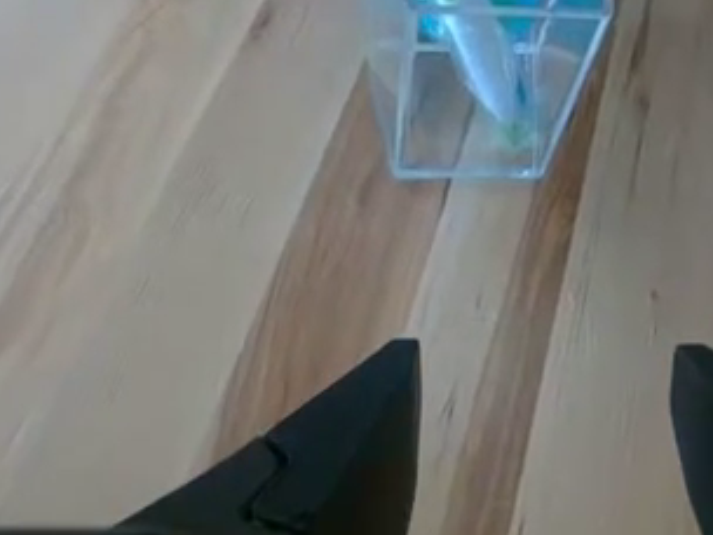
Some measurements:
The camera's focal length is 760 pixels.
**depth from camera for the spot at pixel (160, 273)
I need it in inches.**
Close to 9.6 in.

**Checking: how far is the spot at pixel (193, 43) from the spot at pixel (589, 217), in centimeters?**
I'd say 15.6 cm.

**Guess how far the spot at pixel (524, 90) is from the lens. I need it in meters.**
Looks like 0.235 m.

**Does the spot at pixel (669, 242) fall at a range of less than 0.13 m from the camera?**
no

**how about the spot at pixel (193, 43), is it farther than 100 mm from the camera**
yes

